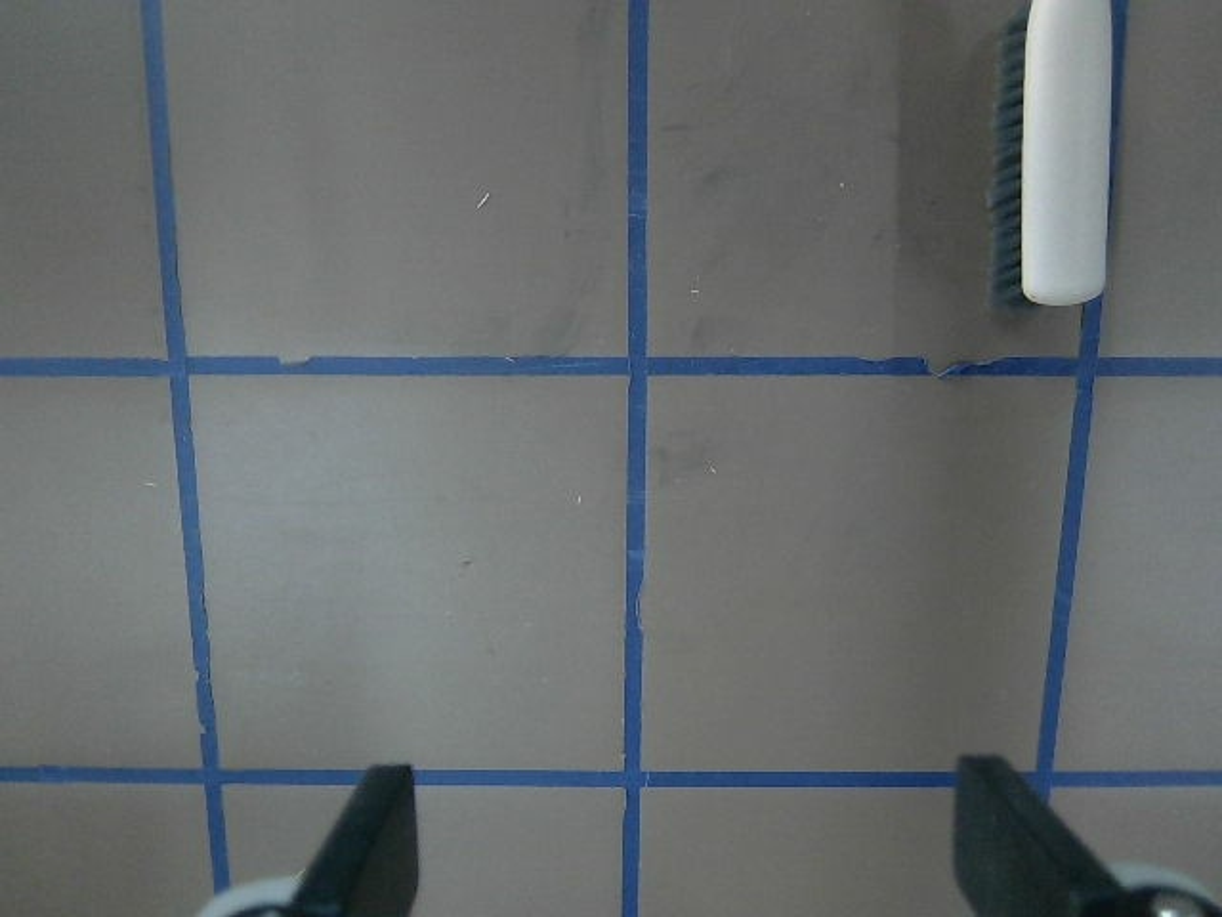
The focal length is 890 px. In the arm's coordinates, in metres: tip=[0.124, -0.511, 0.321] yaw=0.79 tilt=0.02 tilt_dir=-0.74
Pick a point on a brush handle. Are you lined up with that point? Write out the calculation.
Brush handle: pixel (1066, 65)
Going straight down, the gripper lands at: (641, 495)
Error right in the picture ≈ 0.186 m
Error up in the picture ≈ 0.196 m
Picture right, in the arm's axes = (cos(yaw), sin(yaw)) = (cos(0.79), sin(0.79)) = (0.704, 0.710)
Picture up, in the arm's axes = (-sin(yaw), cos(yaw)) = (-0.710, 0.704)
Move = error right × picture right + error up × picture up = 0.186 × (0.704, 0.710) + 0.196 × (-0.710, 0.704) = (-0.008, 0.270) m
Target = tip + move = (0.124, -0.511) + (-0.008, 0.270) = (0.116, -0.241) m
Length of the move = √((-0.008)² + 0.270²) = 0.270 m
Lined up (within 0.02 m)? 0.270 ≥ 0.02, so no
